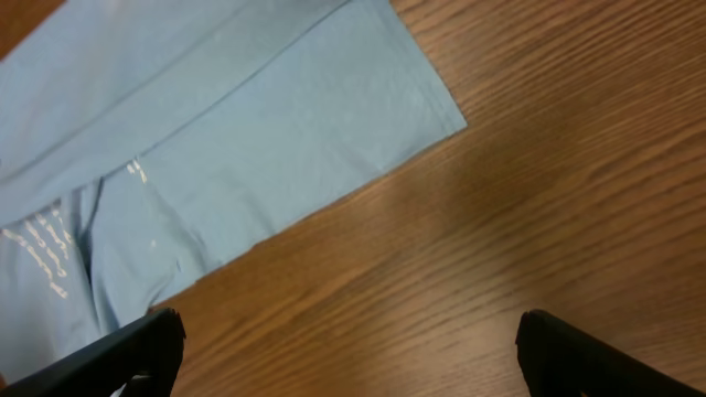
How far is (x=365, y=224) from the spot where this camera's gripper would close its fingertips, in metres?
0.188

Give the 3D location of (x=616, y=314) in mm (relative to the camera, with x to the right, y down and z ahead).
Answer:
(187, 83, 249)

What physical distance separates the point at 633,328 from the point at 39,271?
548mm

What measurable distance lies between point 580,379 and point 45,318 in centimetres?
50.5

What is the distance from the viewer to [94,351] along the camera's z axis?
67 mm

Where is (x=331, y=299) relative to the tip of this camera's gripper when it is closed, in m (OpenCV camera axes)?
(-0.015, 0.051, 0.206)

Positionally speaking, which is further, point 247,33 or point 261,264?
point 261,264

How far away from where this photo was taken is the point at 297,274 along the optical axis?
0.305 metres

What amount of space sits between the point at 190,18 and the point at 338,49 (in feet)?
0.420

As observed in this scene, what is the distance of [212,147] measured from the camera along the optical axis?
30.3 cm

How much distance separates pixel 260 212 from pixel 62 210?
22.2cm

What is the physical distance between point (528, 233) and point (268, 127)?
212mm

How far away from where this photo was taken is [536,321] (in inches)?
3.42

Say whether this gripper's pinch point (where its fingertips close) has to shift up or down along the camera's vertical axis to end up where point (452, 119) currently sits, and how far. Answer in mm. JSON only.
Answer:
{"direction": "up", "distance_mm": 89}

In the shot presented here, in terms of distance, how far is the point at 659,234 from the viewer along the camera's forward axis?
0.233 m

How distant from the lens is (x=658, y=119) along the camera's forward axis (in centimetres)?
22.3

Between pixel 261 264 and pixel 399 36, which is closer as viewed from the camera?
pixel 399 36

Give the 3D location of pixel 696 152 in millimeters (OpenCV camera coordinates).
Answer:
(216, -28, 221)

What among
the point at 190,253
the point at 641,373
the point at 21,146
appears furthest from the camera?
the point at 21,146

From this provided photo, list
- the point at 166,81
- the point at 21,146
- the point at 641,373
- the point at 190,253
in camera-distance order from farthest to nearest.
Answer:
1. the point at 21,146
2. the point at 190,253
3. the point at 166,81
4. the point at 641,373

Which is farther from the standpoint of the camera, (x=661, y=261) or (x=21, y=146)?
(x=21, y=146)

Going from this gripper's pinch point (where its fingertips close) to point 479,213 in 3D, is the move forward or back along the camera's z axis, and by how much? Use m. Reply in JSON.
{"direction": "forward", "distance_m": 0.164}

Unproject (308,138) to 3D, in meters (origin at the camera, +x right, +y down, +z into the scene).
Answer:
(-0.032, -0.046, 0.281)

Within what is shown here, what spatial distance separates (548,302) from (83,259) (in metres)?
0.426

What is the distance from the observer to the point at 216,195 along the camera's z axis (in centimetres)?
31.0

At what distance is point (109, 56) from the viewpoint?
1.026 feet

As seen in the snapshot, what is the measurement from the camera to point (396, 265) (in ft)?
0.923
